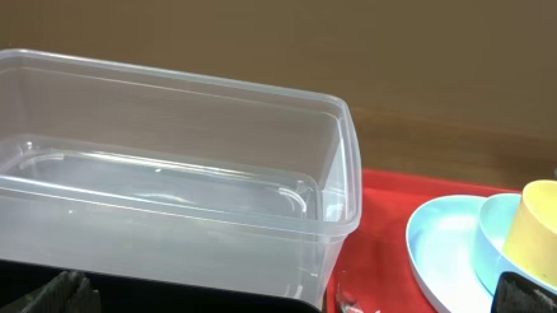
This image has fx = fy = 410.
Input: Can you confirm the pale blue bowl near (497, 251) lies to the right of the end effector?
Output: yep
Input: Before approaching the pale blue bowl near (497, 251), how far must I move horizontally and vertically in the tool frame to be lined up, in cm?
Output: 14.8 centimeters to the right; 12.9 centimeters down
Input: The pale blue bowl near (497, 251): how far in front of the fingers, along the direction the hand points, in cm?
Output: roughly 16.6 centimeters
